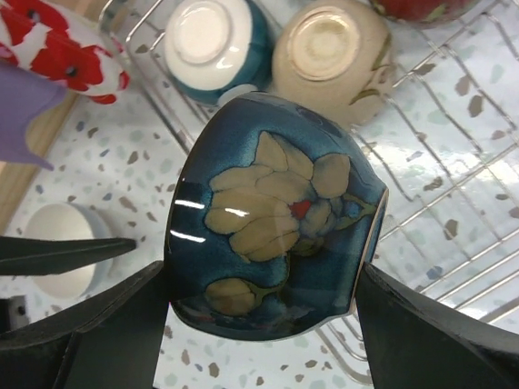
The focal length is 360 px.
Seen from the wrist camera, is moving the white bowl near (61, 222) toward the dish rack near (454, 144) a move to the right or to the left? right
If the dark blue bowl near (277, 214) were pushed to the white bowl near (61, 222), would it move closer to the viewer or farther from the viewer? farther
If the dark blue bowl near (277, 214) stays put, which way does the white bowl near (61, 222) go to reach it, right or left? right
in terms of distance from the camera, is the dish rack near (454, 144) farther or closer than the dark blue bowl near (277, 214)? farther
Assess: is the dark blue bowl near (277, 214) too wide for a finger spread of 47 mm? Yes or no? yes
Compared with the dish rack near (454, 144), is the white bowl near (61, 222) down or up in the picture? down
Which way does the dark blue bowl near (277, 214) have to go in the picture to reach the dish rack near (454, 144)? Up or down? up
